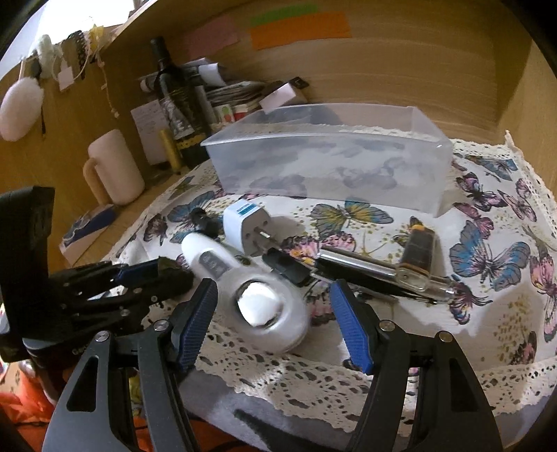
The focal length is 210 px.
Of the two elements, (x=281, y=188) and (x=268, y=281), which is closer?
(x=268, y=281)

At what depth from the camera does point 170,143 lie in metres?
0.394

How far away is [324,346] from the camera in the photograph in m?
0.112

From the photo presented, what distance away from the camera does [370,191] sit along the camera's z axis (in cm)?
18.8

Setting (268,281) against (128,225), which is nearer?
(268,281)

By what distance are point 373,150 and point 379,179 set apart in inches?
1.17

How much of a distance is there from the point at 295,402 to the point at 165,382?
0.078m

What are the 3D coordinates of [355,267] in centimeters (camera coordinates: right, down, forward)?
(5.4, 2.4, 13.2)

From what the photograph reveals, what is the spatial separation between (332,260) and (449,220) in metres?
0.134

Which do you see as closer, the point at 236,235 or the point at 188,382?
the point at 188,382

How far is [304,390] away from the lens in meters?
0.093

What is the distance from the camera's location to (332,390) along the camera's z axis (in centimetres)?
8.9

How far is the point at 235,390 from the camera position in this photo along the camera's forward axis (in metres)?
0.098

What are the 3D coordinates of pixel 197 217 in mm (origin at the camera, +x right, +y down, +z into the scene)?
(-80, -14, 219)

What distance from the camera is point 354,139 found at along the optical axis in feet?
0.519

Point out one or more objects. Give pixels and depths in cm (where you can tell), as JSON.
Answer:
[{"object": "pen", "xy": [369, 268], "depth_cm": 12.8}, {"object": "clear plastic bin", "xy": [331, 163]}, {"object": "butterfly cloth", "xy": [487, 250]}, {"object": "white plug adapter", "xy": [245, 226], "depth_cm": 16.7}, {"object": "cream mug", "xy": [115, 170], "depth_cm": 31.8}, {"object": "dark wine bottle", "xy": [178, 104], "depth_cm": 30.3}]

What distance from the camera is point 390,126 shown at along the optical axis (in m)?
0.267

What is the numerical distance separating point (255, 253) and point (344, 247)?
0.245 feet
